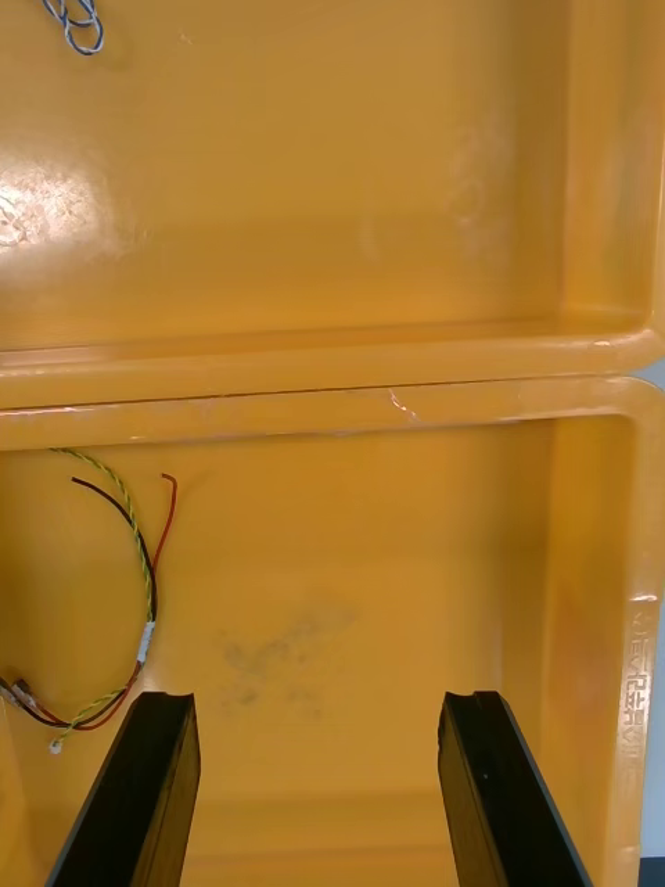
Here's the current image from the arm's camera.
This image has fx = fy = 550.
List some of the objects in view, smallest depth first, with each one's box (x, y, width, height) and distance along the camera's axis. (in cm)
yellow plastic tray: [0, 0, 665, 406]; 24.2 cm
yellow plastic tray: [0, 378, 665, 509]; 28.3 cm
wire harness: [0, 448, 177, 306]; 30.1 cm

